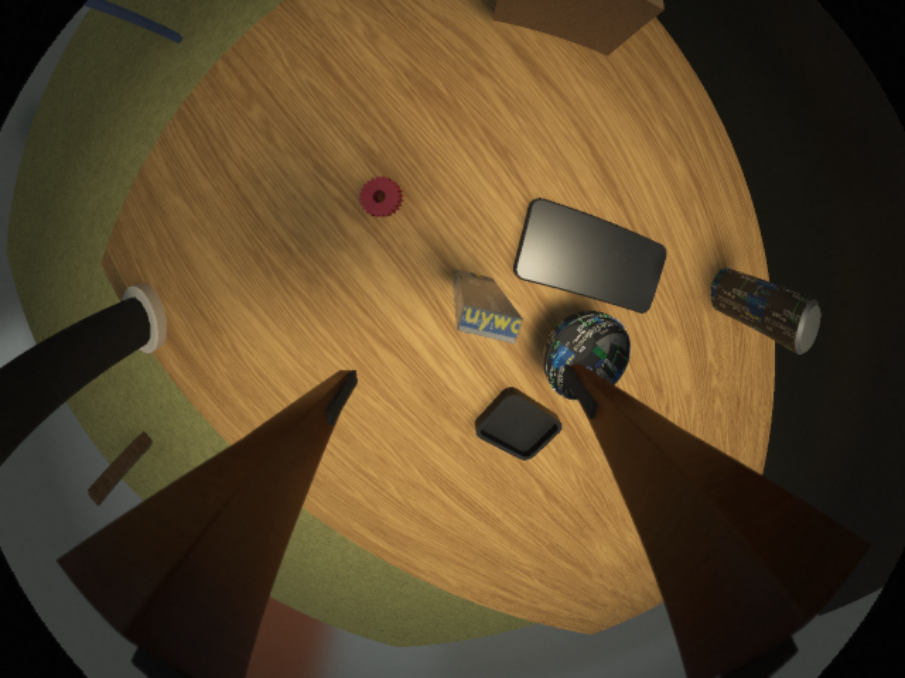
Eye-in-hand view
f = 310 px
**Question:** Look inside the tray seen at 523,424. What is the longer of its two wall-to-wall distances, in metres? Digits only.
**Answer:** 0.07

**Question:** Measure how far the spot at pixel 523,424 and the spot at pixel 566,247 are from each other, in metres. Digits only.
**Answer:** 0.18

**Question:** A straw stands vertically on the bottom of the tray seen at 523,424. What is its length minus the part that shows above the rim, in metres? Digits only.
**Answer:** 0.01

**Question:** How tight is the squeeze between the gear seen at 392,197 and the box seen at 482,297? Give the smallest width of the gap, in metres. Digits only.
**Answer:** 0.07

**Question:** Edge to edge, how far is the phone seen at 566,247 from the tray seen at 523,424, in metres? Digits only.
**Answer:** 0.11

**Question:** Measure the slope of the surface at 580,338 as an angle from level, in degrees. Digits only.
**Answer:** 0

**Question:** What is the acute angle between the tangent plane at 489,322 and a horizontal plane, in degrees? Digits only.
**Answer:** 0

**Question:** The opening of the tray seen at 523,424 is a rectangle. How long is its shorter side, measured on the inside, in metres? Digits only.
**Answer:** 0.05

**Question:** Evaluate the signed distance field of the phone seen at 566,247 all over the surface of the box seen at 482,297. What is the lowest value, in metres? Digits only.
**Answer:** 0.02

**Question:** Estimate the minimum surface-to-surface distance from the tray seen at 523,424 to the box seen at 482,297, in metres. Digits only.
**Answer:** 0.10

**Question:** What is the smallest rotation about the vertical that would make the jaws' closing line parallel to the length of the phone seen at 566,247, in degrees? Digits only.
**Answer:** 14

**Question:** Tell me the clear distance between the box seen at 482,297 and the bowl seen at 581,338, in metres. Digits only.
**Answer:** 0.06

